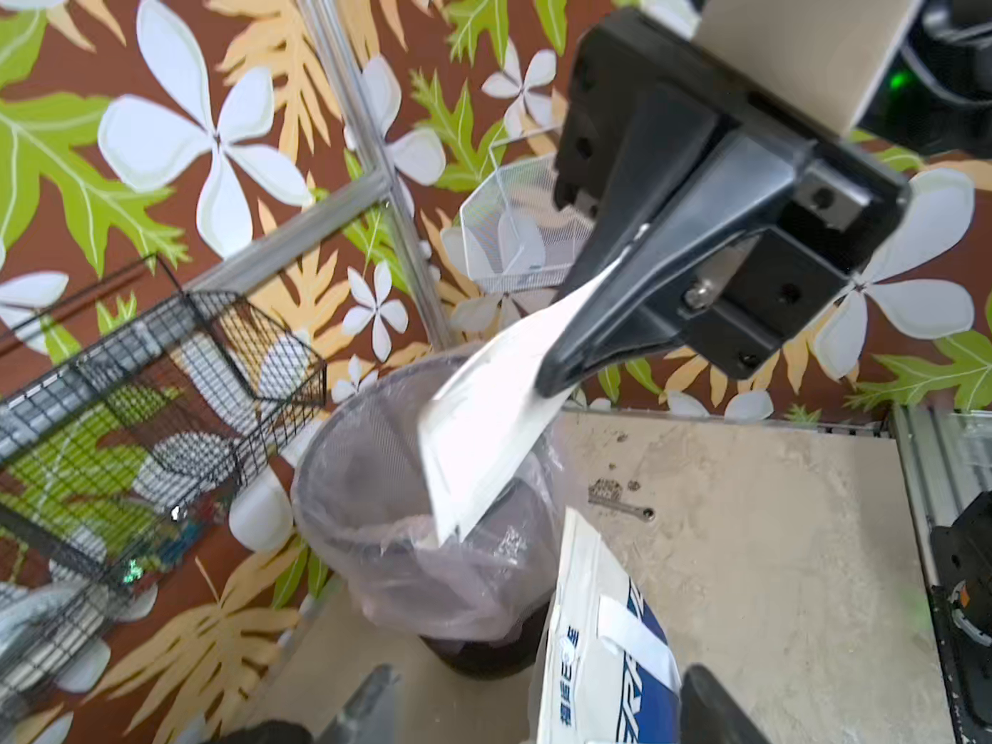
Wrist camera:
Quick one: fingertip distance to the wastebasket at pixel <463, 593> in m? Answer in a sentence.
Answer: The Euclidean distance from the gripper fingertips to the wastebasket at pixel <463, 593> is 0.293 m.
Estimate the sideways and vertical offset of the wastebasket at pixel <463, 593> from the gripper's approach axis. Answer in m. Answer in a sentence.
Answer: It's 0.058 m left and 0.190 m down in the gripper's frame.
